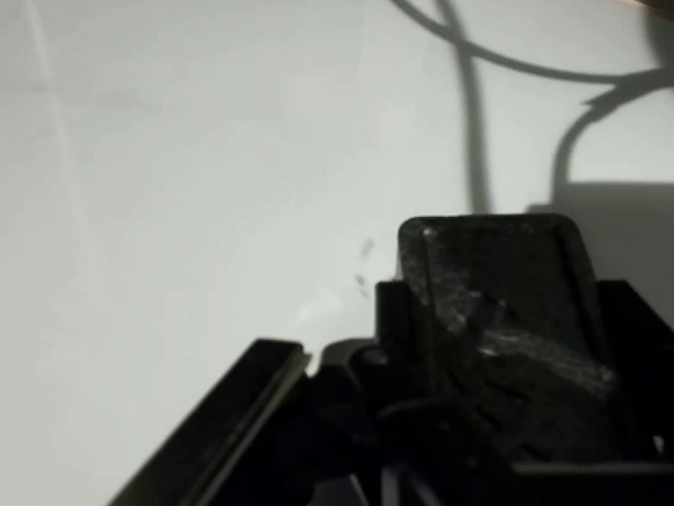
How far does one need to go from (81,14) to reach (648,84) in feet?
1.191

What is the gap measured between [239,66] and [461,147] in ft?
0.484

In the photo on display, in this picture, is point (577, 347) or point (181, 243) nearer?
point (577, 347)

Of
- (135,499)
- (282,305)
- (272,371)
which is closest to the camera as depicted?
(135,499)

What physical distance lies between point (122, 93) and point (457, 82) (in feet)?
0.624

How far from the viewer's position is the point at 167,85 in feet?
1.265

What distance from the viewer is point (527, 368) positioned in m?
0.141

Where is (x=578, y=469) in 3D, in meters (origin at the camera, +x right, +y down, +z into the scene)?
(0.036, 0.032, 0.094)

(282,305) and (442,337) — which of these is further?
(282,305)

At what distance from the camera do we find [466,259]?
16.1cm

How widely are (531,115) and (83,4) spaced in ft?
1.024

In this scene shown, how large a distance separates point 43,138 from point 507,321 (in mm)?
294

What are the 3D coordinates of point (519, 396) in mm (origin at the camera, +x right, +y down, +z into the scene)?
(39, 31, 137)

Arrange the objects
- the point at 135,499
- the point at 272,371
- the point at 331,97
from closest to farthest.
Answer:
1. the point at 135,499
2. the point at 272,371
3. the point at 331,97

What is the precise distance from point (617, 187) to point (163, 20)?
306 millimetres

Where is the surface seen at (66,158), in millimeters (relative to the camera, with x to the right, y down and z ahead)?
(-136, -48, 344)

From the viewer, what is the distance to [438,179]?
1.046 feet

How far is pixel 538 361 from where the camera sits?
0.142 m

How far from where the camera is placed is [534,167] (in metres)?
0.319

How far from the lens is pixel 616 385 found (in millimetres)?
134

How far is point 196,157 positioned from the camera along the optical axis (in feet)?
1.113

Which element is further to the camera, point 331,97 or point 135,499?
point 331,97

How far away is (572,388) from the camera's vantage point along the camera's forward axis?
136 millimetres
